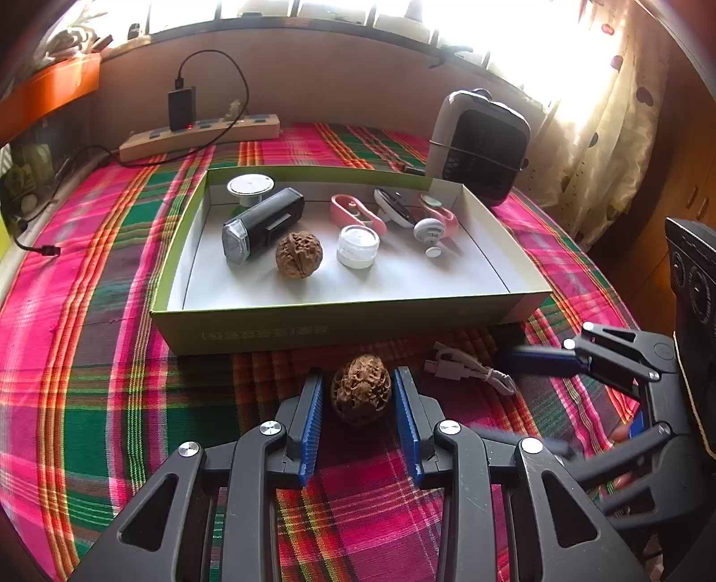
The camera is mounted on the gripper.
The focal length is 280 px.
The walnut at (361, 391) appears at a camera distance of 10.2 centimetres.
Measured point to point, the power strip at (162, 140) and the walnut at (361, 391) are 41.5 centimetres apart.
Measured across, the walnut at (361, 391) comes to 2.6 centimetres.
